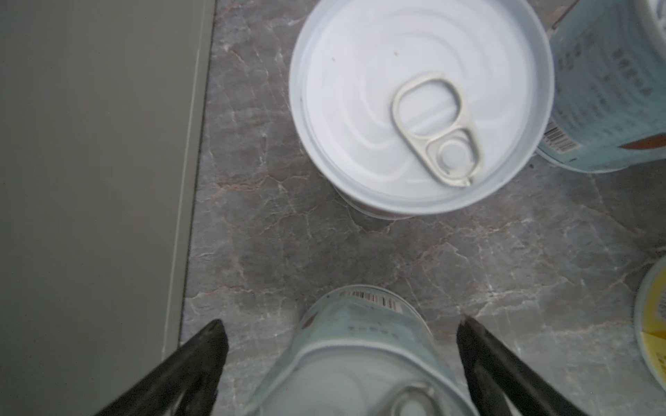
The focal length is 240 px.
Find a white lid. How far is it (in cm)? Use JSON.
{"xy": [366, 45], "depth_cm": 7.2}
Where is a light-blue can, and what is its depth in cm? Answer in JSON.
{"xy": [604, 133], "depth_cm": 9.0}
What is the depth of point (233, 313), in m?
0.13
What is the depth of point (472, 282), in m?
0.12
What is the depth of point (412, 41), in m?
0.07
